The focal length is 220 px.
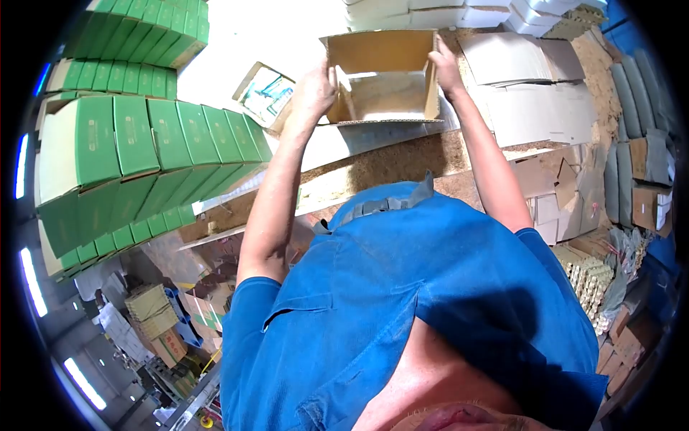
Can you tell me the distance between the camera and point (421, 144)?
0.643 meters

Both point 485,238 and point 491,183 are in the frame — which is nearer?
point 485,238

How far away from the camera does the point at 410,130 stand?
0.610 m

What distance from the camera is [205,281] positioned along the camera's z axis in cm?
128.0

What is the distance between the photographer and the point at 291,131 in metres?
0.331

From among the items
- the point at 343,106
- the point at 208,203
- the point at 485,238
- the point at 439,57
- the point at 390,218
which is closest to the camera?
the point at 485,238

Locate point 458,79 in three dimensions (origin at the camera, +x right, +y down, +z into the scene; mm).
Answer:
(190, -241, 313)

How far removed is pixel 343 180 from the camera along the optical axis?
730 mm

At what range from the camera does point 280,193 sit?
0.333 meters

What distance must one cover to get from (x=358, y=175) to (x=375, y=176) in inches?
2.29

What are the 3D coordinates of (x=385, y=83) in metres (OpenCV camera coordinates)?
(0.098, -0.403, 0.600)

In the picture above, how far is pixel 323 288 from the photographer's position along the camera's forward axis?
18.5 cm

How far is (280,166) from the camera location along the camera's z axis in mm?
332

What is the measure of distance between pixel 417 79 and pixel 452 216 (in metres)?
0.552

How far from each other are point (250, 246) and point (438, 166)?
1.906ft

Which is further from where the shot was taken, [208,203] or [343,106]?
[208,203]

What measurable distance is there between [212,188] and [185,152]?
8.06 inches

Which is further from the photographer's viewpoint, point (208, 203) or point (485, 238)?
point (208, 203)

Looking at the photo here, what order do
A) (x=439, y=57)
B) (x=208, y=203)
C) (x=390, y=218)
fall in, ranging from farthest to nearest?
(x=208, y=203)
(x=439, y=57)
(x=390, y=218)

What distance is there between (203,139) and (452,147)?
0.704m

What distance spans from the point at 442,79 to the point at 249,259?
438 millimetres

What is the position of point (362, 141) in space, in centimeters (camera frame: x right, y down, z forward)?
(2.6, -21.2, 63.4)

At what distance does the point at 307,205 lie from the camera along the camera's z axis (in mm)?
785
